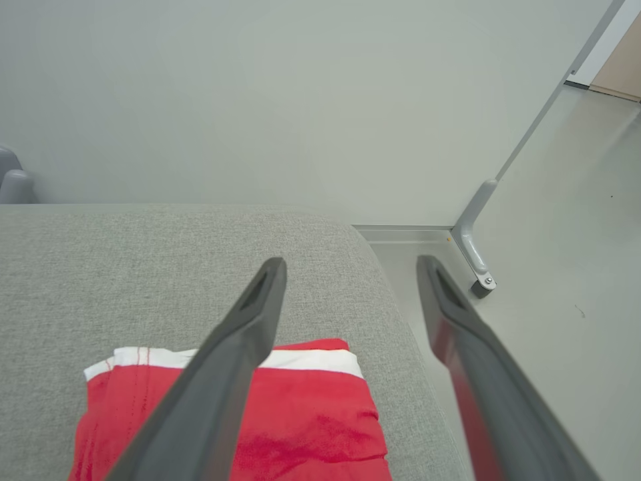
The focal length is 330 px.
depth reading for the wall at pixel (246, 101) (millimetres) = 552
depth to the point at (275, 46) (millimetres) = 496
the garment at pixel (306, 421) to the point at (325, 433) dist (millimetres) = 14
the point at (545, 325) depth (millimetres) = 770
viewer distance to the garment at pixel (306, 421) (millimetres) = 198
